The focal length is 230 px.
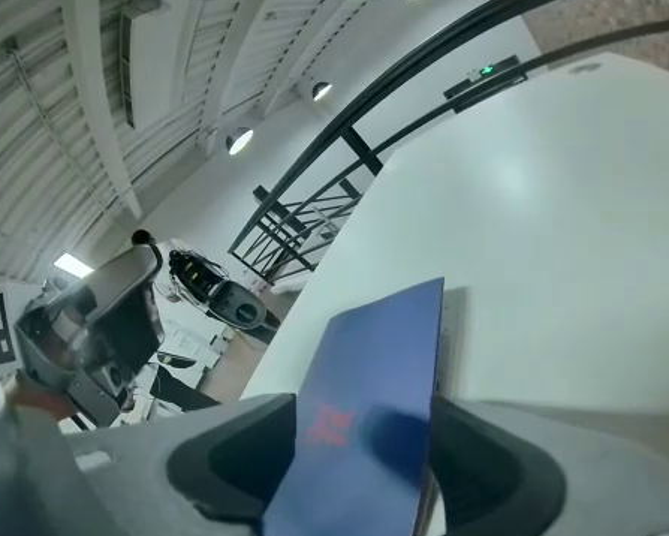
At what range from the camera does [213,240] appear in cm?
429.8

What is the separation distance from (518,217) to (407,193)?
0.688 ft

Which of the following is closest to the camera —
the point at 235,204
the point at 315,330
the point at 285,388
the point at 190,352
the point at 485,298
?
the point at 485,298

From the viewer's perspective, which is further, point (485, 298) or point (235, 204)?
point (235, 204)

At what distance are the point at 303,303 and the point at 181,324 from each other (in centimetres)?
439.2

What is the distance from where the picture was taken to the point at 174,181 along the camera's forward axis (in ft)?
12.938

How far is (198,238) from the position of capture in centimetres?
414.0

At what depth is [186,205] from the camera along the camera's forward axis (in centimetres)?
407.6

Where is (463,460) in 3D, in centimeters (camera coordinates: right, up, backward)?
(4.5, -7.0, -5.8)

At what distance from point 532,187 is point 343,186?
4.967 metres

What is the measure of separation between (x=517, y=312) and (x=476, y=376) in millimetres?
44

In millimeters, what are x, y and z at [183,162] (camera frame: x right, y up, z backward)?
(-3084, 2147, -4048)

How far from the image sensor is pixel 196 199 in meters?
4.197

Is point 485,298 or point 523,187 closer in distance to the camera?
point 485,298

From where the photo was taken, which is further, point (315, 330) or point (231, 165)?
point (231, 165)

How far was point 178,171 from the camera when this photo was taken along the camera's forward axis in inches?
157.37

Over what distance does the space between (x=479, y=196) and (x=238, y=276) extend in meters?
4.745

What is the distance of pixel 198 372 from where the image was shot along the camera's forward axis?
3633 millimetres

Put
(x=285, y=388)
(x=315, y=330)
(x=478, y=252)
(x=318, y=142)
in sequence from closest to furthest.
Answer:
(x=478, y=252), (x=285, y=388), (x=315, y=330), (x=318, y=142)

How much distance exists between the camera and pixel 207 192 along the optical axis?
4324mm

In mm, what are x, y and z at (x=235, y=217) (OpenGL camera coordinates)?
(-2071, 1056, -4599)

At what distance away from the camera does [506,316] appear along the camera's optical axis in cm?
10.5

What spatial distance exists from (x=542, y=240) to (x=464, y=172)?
17.2cm
